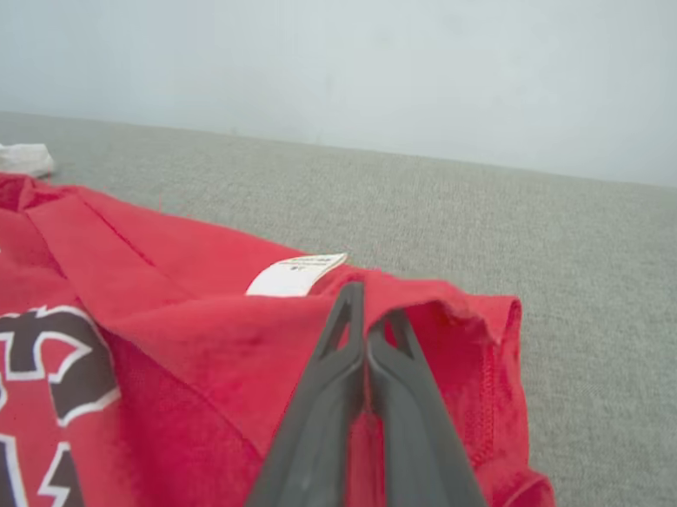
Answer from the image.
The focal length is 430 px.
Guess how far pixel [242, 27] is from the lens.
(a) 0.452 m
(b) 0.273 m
a
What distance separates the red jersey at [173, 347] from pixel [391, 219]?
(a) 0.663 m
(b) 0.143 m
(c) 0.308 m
b
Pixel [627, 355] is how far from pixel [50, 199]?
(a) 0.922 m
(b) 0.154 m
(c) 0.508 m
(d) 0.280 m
d
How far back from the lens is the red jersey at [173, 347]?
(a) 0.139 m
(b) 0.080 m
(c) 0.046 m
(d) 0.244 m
a
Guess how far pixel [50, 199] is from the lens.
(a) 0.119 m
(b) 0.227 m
b
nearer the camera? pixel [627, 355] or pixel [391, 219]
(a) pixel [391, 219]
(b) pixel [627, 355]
b
